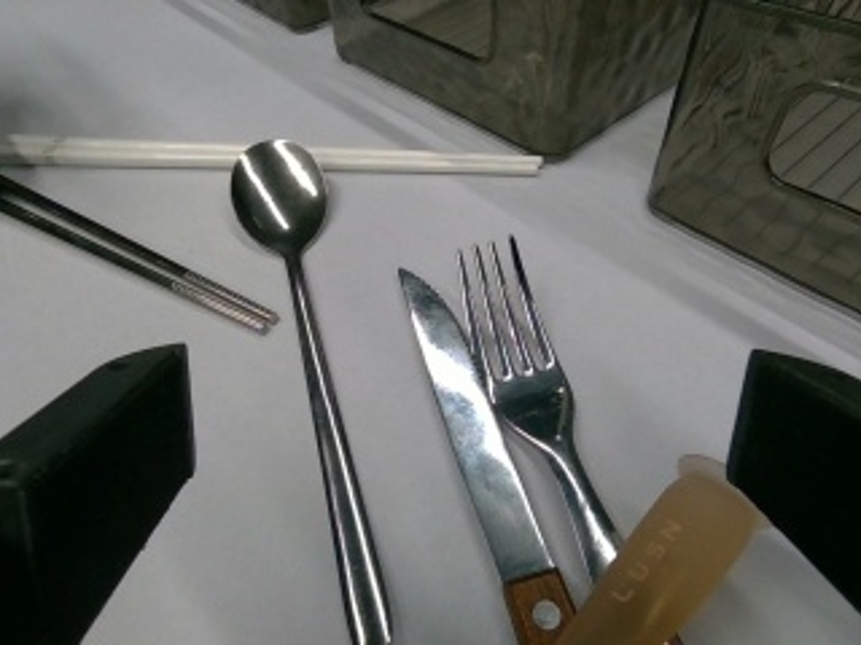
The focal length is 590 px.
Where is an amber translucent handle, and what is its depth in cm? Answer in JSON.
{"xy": [687, 541], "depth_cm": 11.5}
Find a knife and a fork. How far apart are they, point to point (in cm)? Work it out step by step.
Knife: at (536, 597), depth ≈ 12.6 cm
Fork: at (526, 380), depth ≈ 16.8 cm
Difference in the image plane ≈ 4.4 cm
Depth difference = 16.8 − 12.6 = 4.2 cm
Straight-line distance = √(difference in the image plane² + depth difference²) = √(4.4² + 4.2²) = 6.1 cm
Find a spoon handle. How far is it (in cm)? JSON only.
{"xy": [359, 571], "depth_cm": 13.8}
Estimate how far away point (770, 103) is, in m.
0.163
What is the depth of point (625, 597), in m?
0.111
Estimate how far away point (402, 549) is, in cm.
14.1
